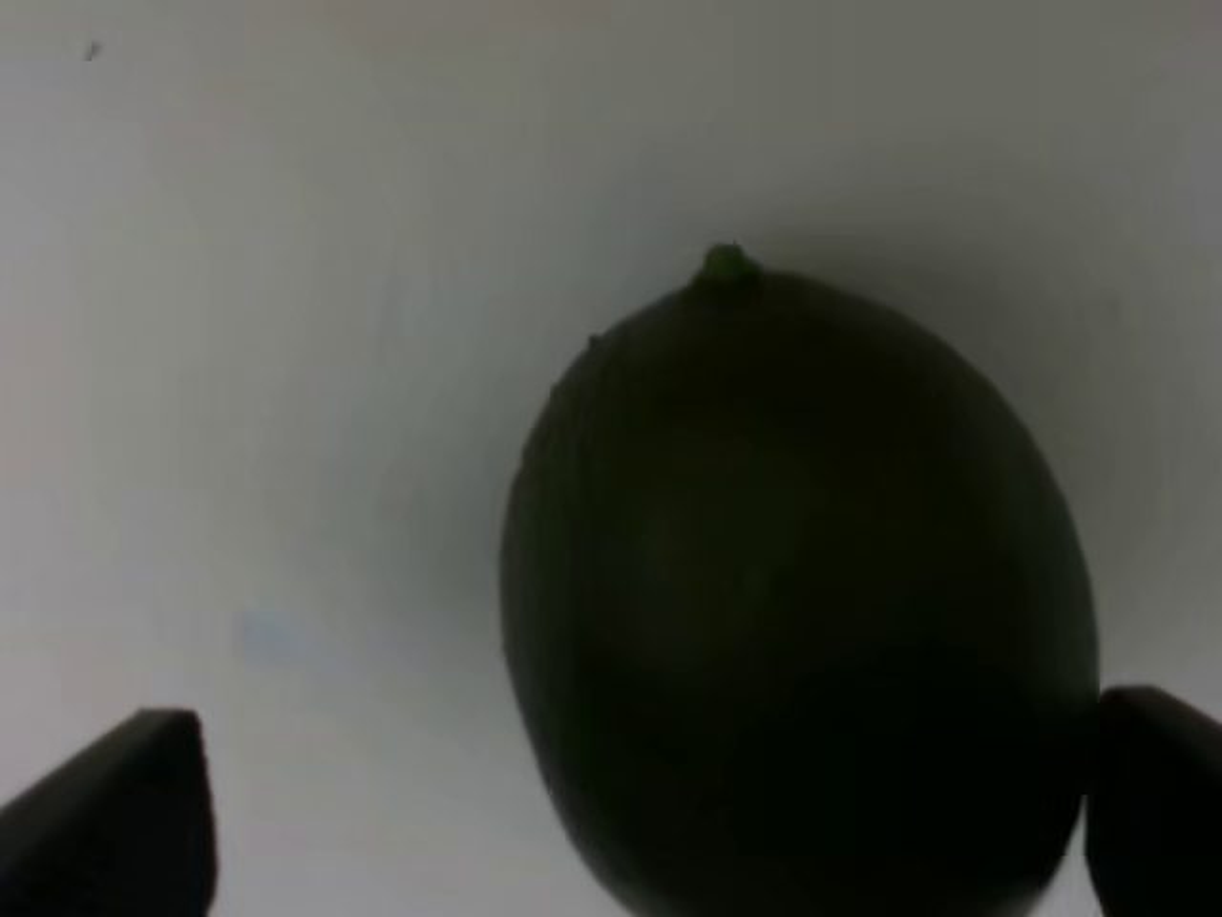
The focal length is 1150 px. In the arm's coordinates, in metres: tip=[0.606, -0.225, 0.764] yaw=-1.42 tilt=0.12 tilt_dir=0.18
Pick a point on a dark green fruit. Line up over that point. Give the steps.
Dark green fruit: pixel (802, 595)
Spot straight below the gripper: (636, 555)
Error right in the image ≈ 0.013 m
Error up in the image ≈ 0.023 m (as if seen from straight overhead; perspective puts the point's pixel below the landing spot)
Image right, in the arm's axes = (cos(yaw), sin(yaw)) = (cos(-1.42), sin(-1.42)) = (0.150, -0.989)
Image up, in the arm's axes = (-sin(yaw), cos(yaw)) = (0.989, 0.150)
Move = error right × image right + error up × image up = 0.013 × (0.150, -0.989) + 0.023 × (0.989, 0.150) = (0.025, -0.009) m
Goal = tip + move = (0.606, -0.225) + (0.025, -0.009) = (0.631, -0.234) m
Distance to move = √(0.025² + (-0.009)²) = 0.027 m
Already lined up (within 0.02 m)? 0.027 ≥ 0.02, so no
